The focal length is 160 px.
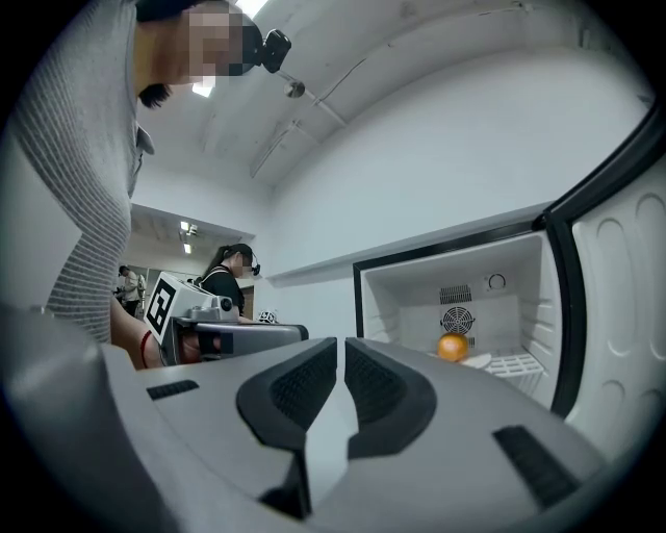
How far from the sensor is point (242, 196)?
7.383 feet

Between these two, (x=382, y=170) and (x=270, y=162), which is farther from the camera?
(x=270, y=162)

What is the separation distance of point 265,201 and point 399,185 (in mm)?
2343

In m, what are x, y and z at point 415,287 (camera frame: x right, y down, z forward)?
(0.258, 0.080, 0.471)

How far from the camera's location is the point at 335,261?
1.419 m

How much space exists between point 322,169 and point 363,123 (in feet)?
2.292

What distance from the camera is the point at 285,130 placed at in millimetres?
1653

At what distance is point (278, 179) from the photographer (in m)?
2.536

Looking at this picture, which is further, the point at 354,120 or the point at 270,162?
the point at 270,162

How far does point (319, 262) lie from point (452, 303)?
1185 millimetres

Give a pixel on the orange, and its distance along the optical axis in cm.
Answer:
(453, 347), 27.2 cm

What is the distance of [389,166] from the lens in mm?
1071

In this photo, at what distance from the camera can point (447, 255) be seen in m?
0.249

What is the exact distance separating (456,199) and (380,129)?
3.353 feet

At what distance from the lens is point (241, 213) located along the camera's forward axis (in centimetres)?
221.1

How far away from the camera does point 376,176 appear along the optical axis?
1148 millimetres

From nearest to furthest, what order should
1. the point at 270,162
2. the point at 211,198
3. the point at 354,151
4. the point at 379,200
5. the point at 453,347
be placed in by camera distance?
the point at 453,347
the point at 379,200
the point at 354,151
the point at 211,198
the point at 270,162

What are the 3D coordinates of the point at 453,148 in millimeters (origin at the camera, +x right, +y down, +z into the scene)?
(761, -744, 739)
